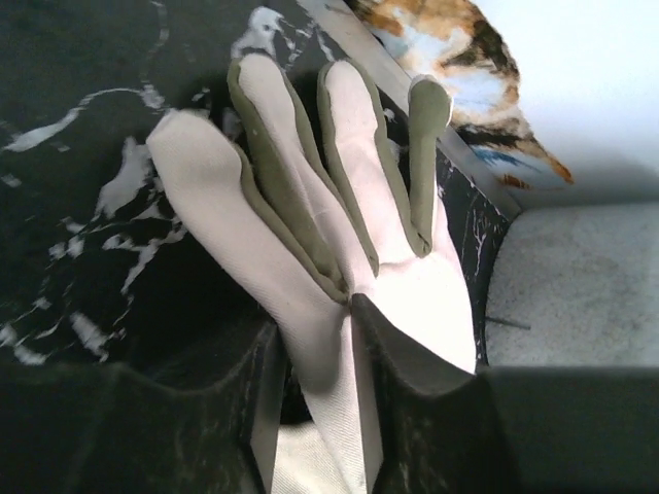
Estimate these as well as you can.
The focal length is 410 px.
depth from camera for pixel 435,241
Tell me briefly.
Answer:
From where the picture was taken, pixel 435,241 is about 19.8 cm away.
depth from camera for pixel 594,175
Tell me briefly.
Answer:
From where the picture was taken, pixel 594,175 is about 26.0 cm away.
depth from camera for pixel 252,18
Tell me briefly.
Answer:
From where the picture was taken, pixel 252,18 is about 14.1 cm away.
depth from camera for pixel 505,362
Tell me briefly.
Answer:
From where the picture was taken, pixel 505,362 is about 26.1 cm away.
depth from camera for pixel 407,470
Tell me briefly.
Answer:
From where the picture was taken, pixel 407,470 is about 6.1 cm away.
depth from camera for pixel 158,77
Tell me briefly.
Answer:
From where the picture was taken, pixel 158,77 is about 12.2 cm away.
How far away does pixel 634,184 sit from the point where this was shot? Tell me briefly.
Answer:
Pixel 634,184 lies at roughly 25.4 cm from the camera.
